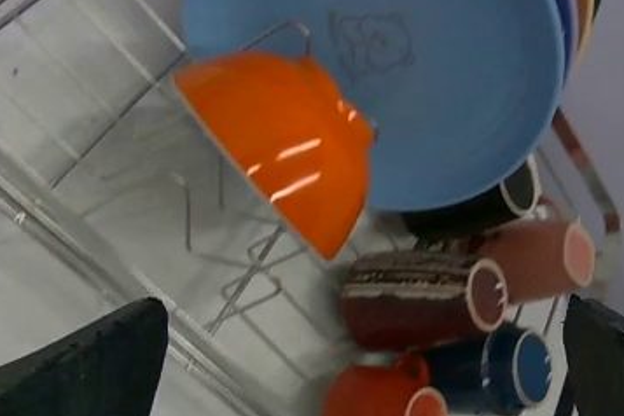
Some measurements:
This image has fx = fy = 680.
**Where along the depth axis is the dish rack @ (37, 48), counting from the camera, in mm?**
327 mm

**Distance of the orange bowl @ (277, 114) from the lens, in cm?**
28.6 cm

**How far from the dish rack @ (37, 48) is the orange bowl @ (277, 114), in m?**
0.136 m

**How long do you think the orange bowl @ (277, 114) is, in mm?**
92 mm

